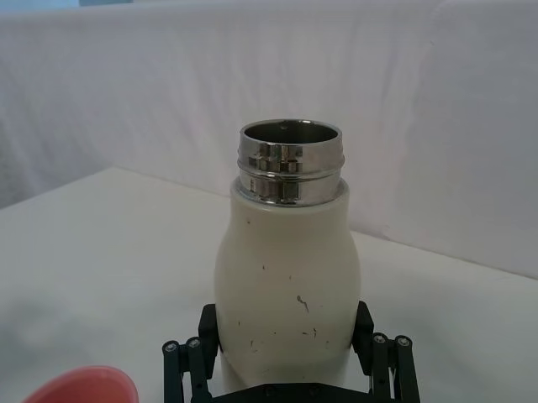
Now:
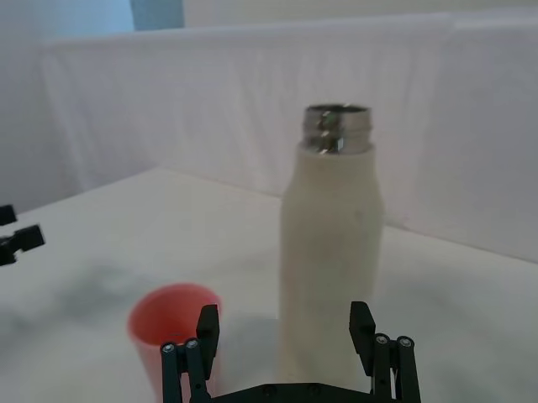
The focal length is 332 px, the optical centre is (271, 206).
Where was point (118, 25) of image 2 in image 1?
[59, 0]
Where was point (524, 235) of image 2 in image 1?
[517, 248]
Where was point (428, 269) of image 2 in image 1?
[411, 292]
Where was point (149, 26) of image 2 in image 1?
[95, 1]
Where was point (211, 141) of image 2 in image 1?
[165, 139]
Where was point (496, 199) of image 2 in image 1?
[487, 208]
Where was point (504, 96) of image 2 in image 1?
[500, 89]
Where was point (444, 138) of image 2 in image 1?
[428, 139]
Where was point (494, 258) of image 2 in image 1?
[484, 273]
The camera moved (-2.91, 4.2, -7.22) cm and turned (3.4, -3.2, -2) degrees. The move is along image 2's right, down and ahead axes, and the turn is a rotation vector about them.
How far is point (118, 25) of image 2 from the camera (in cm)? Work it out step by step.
Match in image 1: (59, 0)
Lens distortion: small
Corrected for the turn = (59, 0) rotated by (-3.4, 3.2, 2) degrees = (97, 26)
Parallax in x = 97 - 118 = -21 px
Pixels from centre = 97 - 271 = -174 px
Depth = (focal length * move right - pixels from centre * move ahead) / parallax = (332 * (-2.91) - (-174) * (-7.22)) / (-21) = (-966.12 - 1256.28) / (-21) = -2222.4 / (-21) = 105.8 cm
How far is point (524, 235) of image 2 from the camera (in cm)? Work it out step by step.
Match in image 1: (517, 248)
Lens distortion: small
Corrected for the turn = (517, 248) rotated by (-3.4, 3.2, 2) degrees = (548, 280)
Parallax in y = 280 - 235 = 45 px
Pixels from centre = 280 - 206 = 74 px
Depth = (focal length * move down - pixels from centre * move ahead) / parallax = (332 * 4.2 - 74 * (-7.22)) / 45 = (1394.4 - (-534.28)) / 45 = 1928.68 / 45 = 42.9 cm
